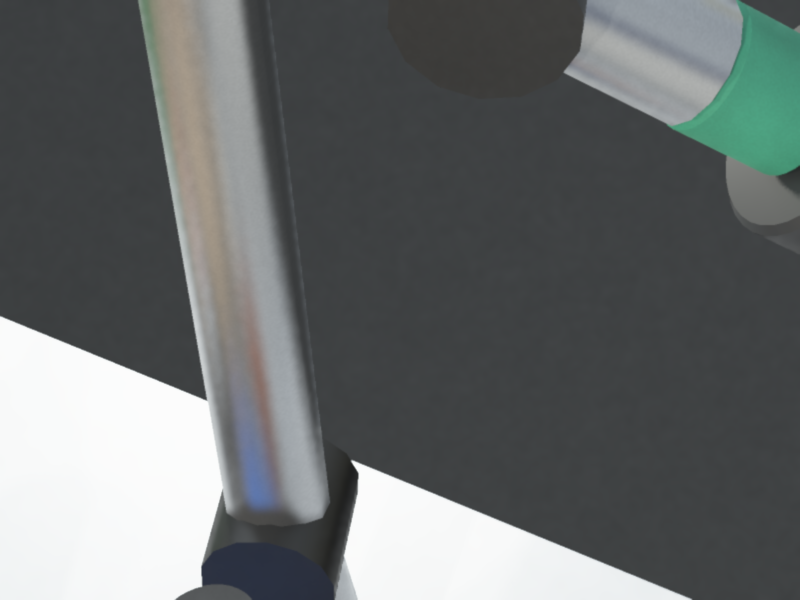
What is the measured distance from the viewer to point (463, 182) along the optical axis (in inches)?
91.91

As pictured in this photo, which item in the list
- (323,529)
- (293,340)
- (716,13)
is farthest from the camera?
(323,529)

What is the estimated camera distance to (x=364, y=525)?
3.404ft

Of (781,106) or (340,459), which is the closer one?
(781,106)

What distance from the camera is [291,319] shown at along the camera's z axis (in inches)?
30.14

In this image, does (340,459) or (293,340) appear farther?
(340,459)

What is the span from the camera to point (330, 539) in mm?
842

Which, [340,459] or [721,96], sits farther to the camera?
[340,459]

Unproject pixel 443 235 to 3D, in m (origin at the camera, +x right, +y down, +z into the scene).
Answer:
(0.045, -0.067, 2.279)

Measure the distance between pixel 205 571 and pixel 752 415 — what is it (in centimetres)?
124.4

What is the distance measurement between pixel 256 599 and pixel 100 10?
6.323 feet

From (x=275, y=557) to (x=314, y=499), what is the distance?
26 millimetres

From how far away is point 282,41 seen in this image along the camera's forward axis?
257.8cm

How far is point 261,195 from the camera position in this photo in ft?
2.360

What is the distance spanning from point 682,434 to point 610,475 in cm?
7.9

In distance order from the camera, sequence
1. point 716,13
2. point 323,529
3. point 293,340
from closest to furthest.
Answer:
1. point 716,13
2. point 293,340
3. point 323,529

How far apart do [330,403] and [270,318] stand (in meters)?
1.378

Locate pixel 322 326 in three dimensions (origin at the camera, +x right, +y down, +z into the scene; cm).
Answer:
(-7.8, 2.7, 221.3)

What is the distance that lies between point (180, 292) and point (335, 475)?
1447mm

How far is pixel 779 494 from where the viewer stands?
194.8 centimetres

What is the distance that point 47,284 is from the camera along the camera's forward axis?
2.338 meters

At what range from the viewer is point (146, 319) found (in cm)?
226.9

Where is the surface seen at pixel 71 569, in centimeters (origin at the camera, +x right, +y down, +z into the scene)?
(-15.7, 12.9, 105.1)
